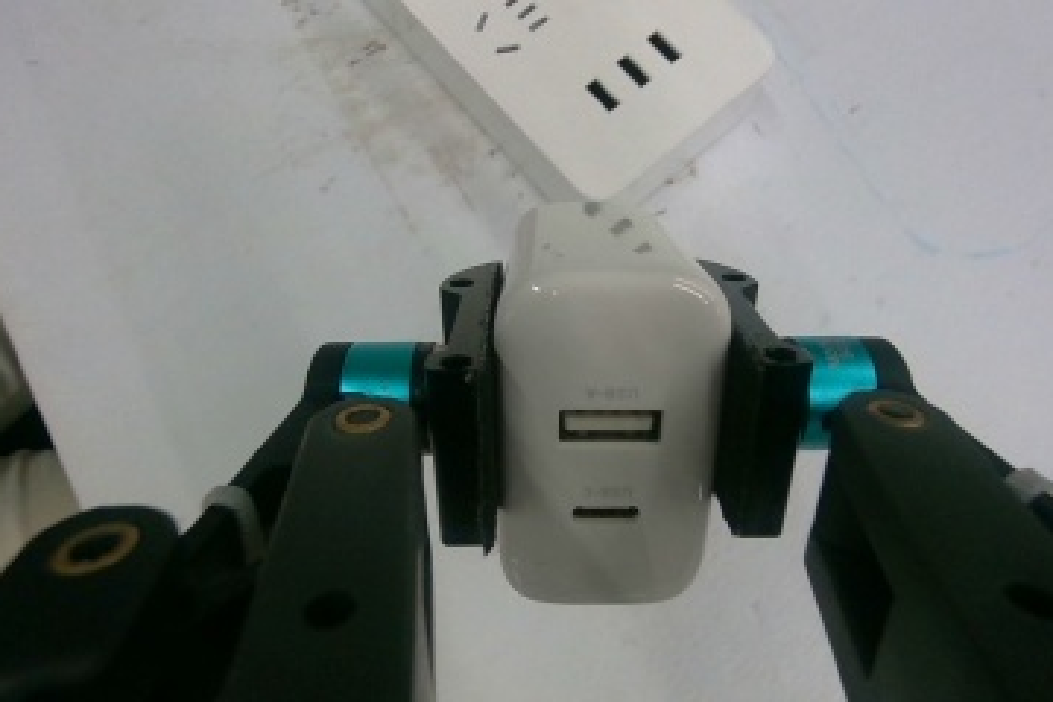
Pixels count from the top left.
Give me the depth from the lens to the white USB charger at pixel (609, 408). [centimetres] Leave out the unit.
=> 9
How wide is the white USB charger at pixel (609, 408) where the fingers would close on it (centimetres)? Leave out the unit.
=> 3
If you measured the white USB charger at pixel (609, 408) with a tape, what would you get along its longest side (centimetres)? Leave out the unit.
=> 6
